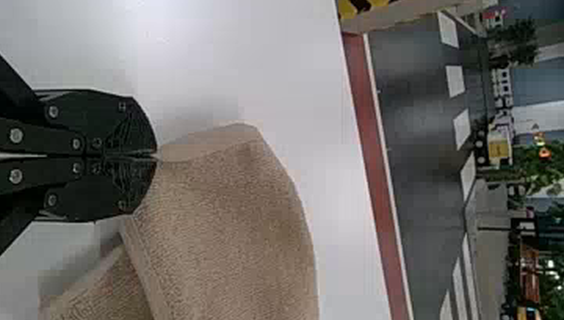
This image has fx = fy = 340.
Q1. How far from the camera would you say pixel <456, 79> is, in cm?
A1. Seen from the camera, pixel <456, 79> lies at a depth of 655.0 centimeters.

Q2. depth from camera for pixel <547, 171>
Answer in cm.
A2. Seen from the camera, pixel <547, 171> lies at a depth of 724.0 centimeters.

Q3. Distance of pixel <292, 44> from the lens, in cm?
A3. In camera coordinates, pixel <292, 44> has a depth of 36.8 centimeters.

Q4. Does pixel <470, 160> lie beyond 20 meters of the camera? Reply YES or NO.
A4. NO

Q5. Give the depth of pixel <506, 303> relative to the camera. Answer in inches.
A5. Pixel <506, 303> lies at roughly 333.4 inches from the camera.

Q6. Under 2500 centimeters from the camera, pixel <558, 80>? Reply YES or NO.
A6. YES

